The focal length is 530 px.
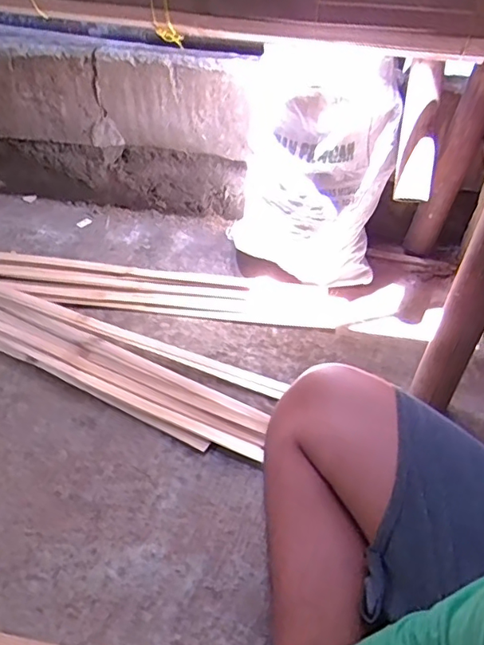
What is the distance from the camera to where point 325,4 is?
64.5 centimetres

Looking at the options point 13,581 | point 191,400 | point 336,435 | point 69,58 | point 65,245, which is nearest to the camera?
point 336,435

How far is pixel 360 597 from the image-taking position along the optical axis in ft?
1.64

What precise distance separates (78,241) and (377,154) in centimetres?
64.6

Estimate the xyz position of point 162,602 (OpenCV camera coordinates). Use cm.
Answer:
(-9.6, 33.6, 63.6)

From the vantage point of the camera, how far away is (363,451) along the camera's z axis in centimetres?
52.5

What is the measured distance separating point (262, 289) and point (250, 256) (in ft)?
0.26

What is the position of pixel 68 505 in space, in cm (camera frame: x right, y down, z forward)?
(-23.6, 25.0, 72.2)

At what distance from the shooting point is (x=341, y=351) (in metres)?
0.95

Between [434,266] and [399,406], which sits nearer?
[399,406]

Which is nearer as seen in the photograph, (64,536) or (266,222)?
(64,536)

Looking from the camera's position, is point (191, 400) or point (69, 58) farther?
point (69, 58)

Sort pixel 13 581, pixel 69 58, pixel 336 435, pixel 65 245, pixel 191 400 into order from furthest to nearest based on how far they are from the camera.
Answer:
pixel 65 245 > pixel 69 58 > pixel 191 400 > pixel 13 581 > pixel 336 435

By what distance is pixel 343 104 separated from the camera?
1.05 meters

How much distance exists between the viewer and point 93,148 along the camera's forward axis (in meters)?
1.14

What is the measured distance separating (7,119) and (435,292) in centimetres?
97.3

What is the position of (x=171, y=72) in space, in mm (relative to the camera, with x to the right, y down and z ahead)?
(-132, -470, 993)

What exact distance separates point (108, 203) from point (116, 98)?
0.25m

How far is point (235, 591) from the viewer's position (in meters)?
0.65

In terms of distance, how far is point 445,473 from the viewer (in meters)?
0.52

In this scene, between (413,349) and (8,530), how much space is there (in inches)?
27.56

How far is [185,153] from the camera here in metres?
1.12

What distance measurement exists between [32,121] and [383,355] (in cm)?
87.1
